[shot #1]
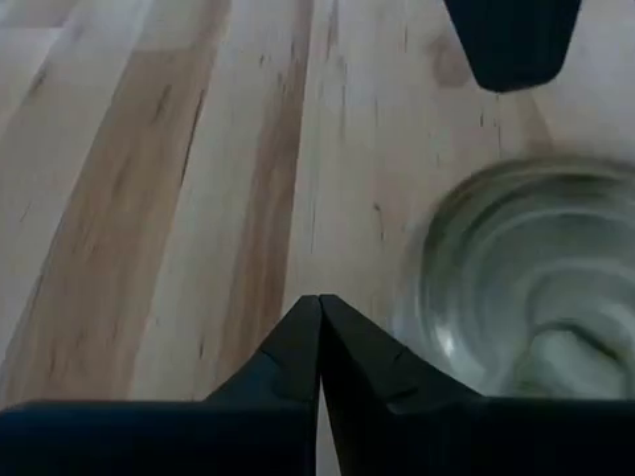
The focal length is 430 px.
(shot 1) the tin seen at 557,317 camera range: 137 millimetres
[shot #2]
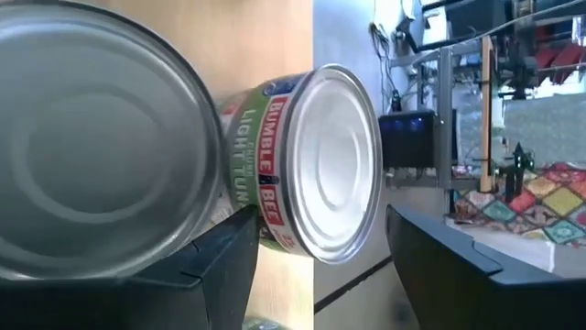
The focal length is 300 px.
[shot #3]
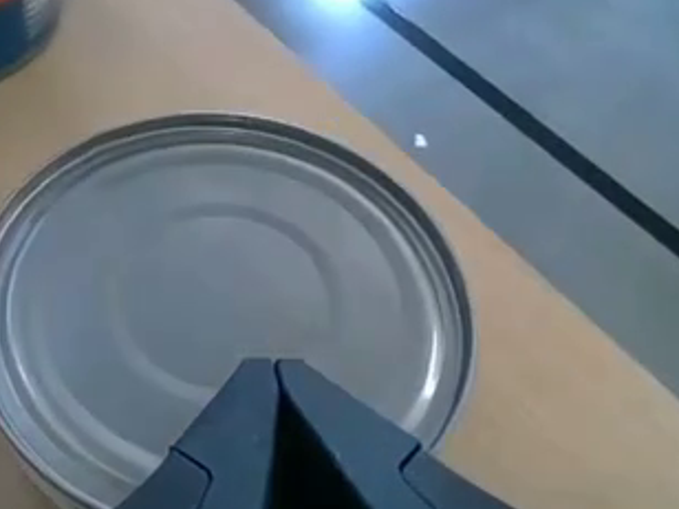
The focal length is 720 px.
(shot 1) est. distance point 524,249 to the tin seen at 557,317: 24 millimetres
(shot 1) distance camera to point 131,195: 161 millimetres
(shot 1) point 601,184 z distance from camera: 160 millimetres
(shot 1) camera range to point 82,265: 146 millimetres
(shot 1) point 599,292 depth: 140 millimetres
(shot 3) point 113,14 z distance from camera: 427 millimetres
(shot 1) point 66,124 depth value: 180 millimetres
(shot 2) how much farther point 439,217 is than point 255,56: 4192 millimetres
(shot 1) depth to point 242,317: 137 millimetres
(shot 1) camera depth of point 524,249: 147 millimetres
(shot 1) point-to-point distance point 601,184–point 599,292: 43 millimetres
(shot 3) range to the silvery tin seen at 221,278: 152 millimetres
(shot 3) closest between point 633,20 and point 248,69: point 248,69
